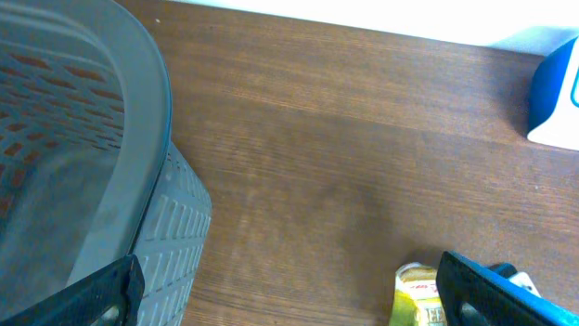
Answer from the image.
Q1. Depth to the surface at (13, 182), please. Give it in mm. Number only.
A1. 353

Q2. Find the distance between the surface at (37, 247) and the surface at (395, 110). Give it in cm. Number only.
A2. 49.0

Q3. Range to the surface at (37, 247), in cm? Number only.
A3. 36.0

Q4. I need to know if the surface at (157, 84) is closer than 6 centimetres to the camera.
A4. No

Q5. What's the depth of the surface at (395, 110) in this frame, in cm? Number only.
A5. 42.4

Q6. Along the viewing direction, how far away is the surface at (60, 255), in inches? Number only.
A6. 14.1

